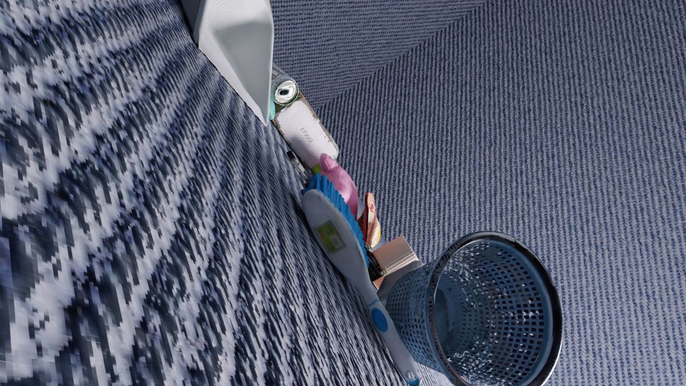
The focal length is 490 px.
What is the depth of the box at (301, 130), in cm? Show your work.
Edge pixels: (296, 99), (336, 158)
Actual size: about 15.4 cm
Size in the image = sqrt((336 - 296)^2 + (158 - 99)^2) = 71 px
Distance from the camera = focal length * actual size / size in the image = 490 * 15.4 / 71 = 106.3 cm
